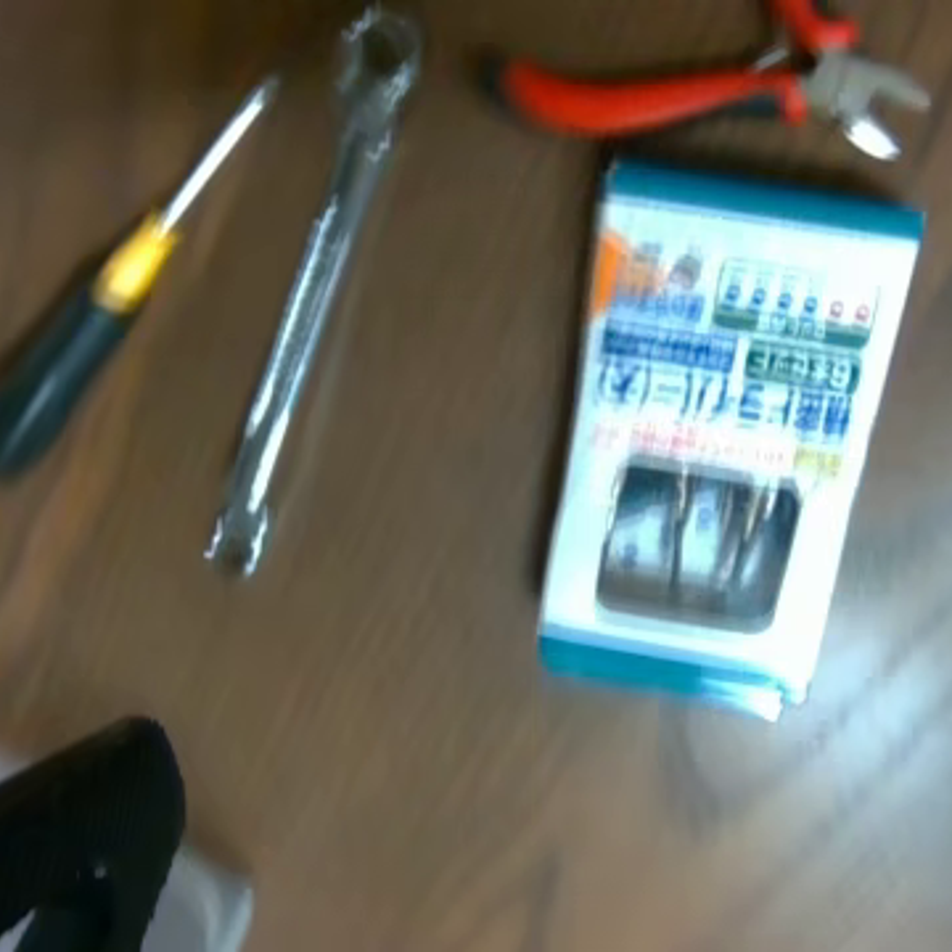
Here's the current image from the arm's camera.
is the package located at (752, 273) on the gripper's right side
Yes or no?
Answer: yes
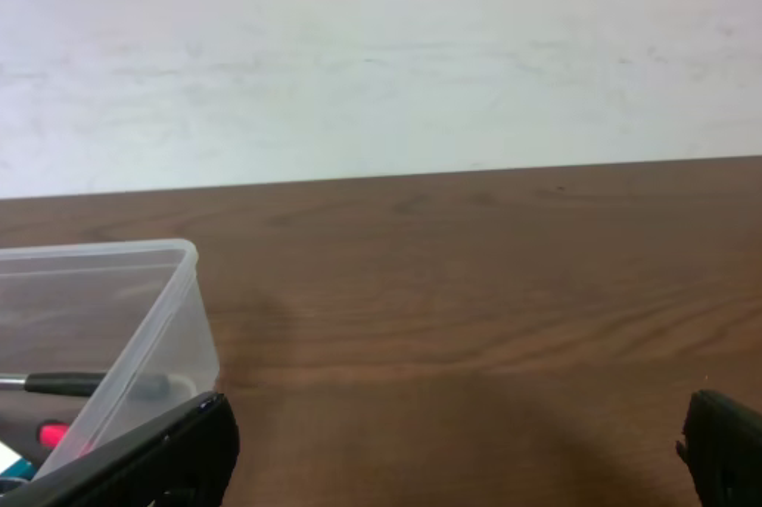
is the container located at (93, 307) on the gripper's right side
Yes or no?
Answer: no
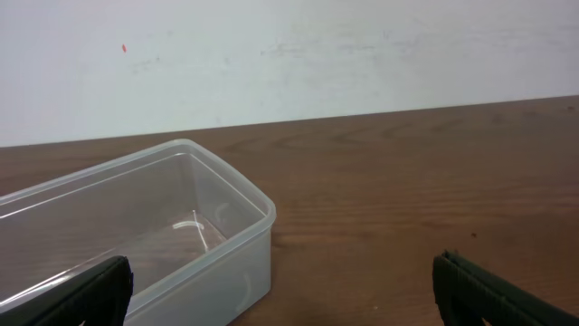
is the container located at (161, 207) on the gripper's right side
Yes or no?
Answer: no
